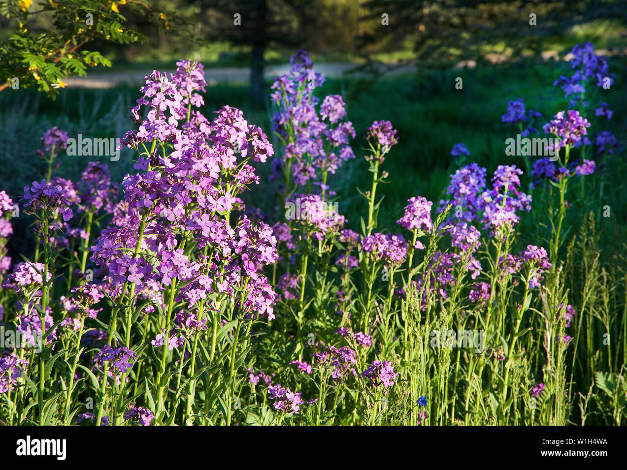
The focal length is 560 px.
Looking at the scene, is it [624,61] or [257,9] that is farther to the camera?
[257,9]

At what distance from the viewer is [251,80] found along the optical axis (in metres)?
14.0

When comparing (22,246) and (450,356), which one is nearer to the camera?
(450,356)

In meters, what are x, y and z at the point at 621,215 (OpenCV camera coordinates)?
(2.88, -0.18, 5.23)

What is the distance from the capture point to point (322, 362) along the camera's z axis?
262cm

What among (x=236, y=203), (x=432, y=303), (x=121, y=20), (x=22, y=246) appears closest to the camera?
(x=236, y=203)

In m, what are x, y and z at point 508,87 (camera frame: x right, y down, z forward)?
(4.09, -3.10, 11.75)

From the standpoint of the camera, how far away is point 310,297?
11.7ft

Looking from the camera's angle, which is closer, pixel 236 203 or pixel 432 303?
pixel 236 203

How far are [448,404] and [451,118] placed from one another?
27.6ft

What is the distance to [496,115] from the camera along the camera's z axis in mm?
10784

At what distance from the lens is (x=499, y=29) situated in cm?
676

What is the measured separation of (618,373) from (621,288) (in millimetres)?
841

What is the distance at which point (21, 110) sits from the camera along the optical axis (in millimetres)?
6189

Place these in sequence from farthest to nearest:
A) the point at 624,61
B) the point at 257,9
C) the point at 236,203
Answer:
the point at 257,9 → the point at 624,61 → the point at 236,203

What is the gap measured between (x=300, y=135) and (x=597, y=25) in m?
5.81

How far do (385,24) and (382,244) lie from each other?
5184mm

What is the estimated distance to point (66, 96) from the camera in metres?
13.5

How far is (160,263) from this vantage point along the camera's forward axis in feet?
6.70

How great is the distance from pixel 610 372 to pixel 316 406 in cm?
171

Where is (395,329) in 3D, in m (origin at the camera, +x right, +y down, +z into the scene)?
(0.45, 0.53, 3.10)

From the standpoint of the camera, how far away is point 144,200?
2006mm

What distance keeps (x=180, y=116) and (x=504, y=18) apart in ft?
27.3
